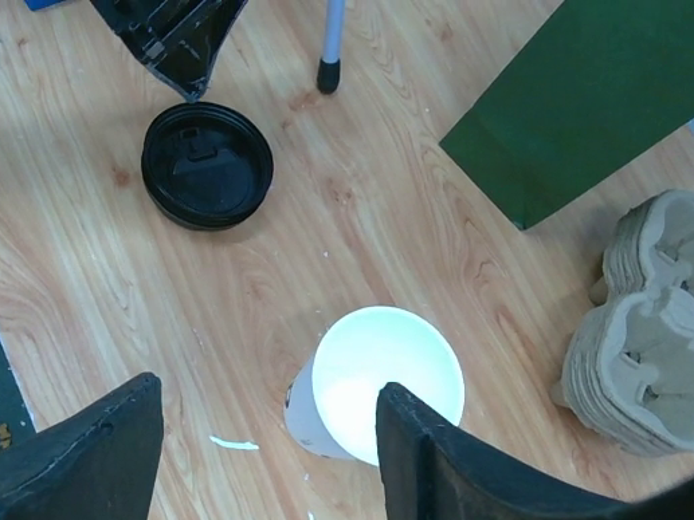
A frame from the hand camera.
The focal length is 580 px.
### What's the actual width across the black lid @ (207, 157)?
Approximately 92mm.

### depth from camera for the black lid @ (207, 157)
Approximately 421mm.

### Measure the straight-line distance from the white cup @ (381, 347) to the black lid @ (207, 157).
Approximately 203mm.

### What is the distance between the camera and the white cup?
Approximately 316mm.

